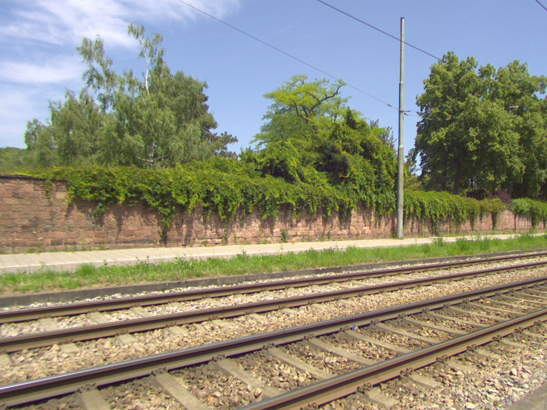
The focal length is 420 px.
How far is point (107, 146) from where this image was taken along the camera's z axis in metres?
28.5

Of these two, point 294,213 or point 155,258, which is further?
point 294,213

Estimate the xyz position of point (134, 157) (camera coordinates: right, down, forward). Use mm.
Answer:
(-9946, -3262, 30780)

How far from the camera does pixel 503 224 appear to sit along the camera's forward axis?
104 feet

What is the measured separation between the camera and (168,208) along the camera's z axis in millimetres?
14280

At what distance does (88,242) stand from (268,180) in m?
7.10

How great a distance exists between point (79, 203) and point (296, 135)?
2630cm

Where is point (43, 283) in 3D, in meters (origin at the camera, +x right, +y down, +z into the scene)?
(-3.90, 1.28, 7.39)

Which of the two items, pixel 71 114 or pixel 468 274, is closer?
pixel 468 274

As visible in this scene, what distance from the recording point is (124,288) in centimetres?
777

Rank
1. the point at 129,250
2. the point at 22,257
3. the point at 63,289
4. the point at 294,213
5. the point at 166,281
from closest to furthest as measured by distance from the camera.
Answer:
the point at 63,289, the point at 166,281, the point at 22,257, the point at 129,250, the point at 294,213

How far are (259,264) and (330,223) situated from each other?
984cm

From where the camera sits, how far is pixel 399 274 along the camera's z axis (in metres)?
11.1

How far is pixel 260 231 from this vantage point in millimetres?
16844

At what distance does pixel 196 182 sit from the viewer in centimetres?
1460

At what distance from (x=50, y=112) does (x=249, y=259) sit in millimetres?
35033

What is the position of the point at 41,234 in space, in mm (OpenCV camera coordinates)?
(-6554, 810, 12339)

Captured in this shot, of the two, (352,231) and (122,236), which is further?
(352,231)

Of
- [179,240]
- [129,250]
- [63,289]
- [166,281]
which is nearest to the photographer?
[63,289]

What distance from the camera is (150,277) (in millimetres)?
8339

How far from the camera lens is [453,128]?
34.8m

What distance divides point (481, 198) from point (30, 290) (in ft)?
116

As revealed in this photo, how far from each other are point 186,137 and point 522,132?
28067 mm
